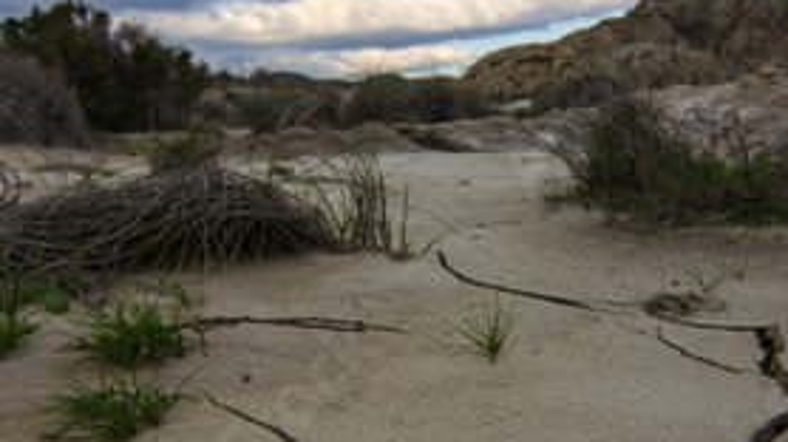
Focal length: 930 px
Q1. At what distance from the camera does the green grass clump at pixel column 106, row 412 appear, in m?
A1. It's roughly 1.028 m from the lens.

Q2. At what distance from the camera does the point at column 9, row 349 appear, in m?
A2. It's roughly 1.260 m from the lens.

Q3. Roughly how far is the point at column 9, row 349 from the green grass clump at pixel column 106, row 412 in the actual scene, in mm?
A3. approx 324 mm

